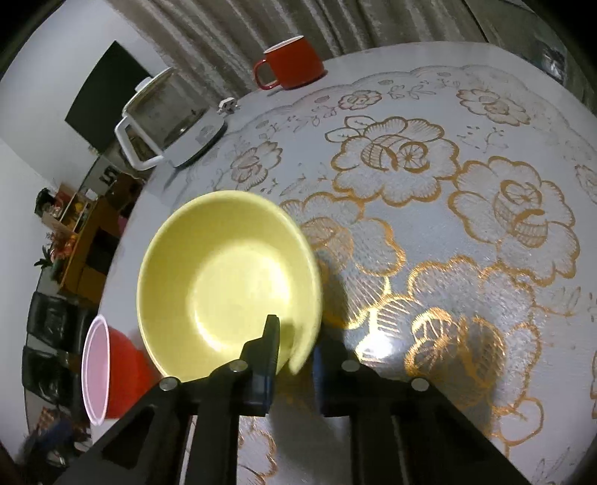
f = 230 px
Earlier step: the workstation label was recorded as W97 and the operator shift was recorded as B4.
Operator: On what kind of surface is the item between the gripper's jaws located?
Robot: It is over a table covered with a white cloth that has a gold floral pattern.
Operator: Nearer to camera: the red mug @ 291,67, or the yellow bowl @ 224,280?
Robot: The yellow bowl is in front.
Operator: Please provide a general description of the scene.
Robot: A dark two-jawed gripper is positioned at a yellow bowl above a table with a pale, gold-flowered covering. Red cups and a white-handled glass vessel are also near the table's edges. Dark chairs, a wooden piece of furniture and a grey curtain are visible in the background.
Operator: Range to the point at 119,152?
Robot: 150.6 centimeters from the camera.
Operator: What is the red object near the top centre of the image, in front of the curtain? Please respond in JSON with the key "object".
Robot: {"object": "mug"}
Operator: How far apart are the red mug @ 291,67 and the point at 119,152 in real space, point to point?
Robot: About 214.5 centimeters apart.
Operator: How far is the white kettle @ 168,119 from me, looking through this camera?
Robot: Close to 29.6 centimeters.
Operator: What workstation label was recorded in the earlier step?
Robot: W97
